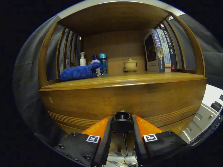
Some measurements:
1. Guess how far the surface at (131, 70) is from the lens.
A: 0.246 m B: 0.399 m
B
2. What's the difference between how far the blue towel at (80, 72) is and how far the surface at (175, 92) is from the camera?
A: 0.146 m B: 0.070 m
A
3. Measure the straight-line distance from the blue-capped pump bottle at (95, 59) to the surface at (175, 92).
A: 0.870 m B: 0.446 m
B
